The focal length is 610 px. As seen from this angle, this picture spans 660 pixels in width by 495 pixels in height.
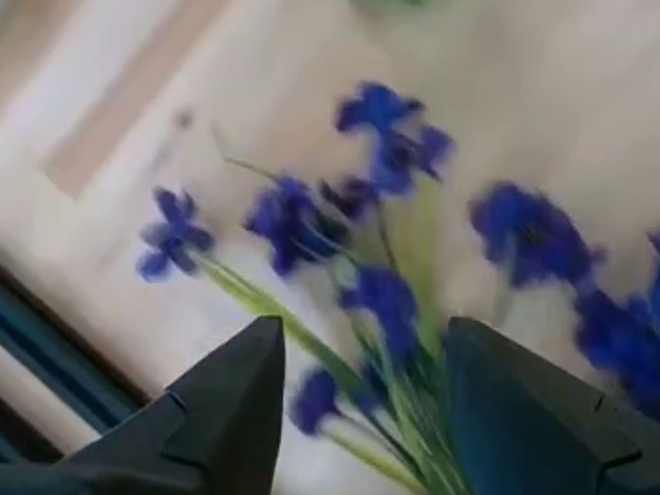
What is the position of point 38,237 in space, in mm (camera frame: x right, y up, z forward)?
(-143, 5, 295)

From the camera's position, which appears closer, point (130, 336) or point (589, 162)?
point (589, 162)

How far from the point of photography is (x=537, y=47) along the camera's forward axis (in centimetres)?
26.1

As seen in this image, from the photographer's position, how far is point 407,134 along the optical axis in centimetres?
27.0

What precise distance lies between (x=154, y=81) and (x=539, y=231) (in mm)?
184

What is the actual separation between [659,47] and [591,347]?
0.13 metres

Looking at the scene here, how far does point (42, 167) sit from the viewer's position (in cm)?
29.0

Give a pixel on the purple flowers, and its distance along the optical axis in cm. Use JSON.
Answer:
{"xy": [383, 300], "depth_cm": 26.5}

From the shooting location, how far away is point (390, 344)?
0.27 m

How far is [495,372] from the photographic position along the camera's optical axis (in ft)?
0.27

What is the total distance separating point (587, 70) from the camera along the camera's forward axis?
0.26 m

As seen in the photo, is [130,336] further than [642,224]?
Yes

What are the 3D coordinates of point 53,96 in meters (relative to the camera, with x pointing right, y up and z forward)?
(-0.132, 0.072, 0.286)

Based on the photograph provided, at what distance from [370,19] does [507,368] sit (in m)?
0.22

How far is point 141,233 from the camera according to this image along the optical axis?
0.29 metres

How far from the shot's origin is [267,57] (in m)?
0.27

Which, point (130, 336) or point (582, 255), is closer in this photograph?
point (582, 255)

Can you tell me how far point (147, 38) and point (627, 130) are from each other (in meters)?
0.22
